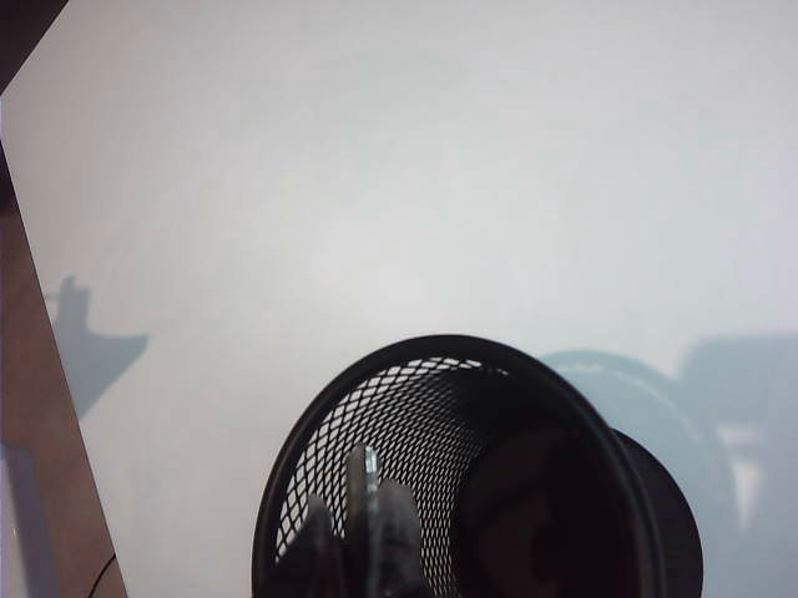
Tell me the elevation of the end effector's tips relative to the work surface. Roughly 12.4 centimetres.
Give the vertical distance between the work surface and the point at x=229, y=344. Roughly 0.0 centimetres.
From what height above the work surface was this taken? Roughly 20.7 centimetres.
